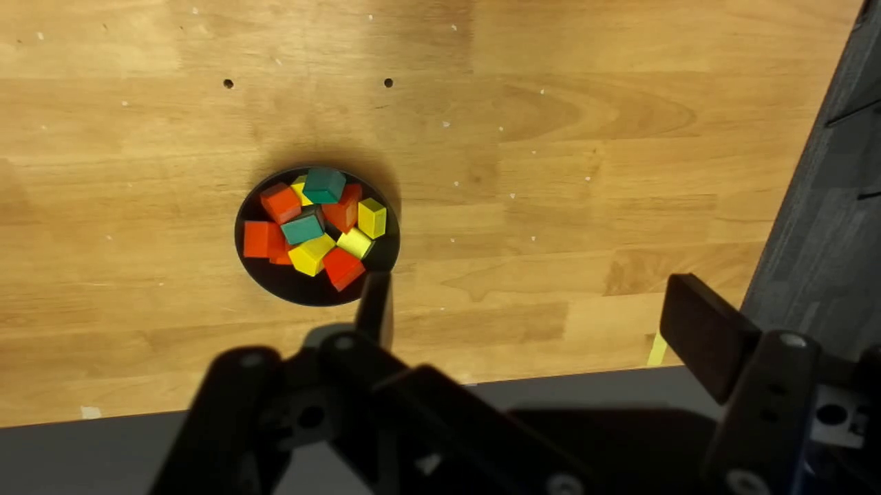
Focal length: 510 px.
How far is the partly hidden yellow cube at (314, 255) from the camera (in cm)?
57.7
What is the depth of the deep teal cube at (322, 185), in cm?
55.2
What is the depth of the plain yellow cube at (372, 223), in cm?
56.1
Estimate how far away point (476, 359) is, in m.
0.739
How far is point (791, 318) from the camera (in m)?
1.998
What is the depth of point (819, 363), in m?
0.110
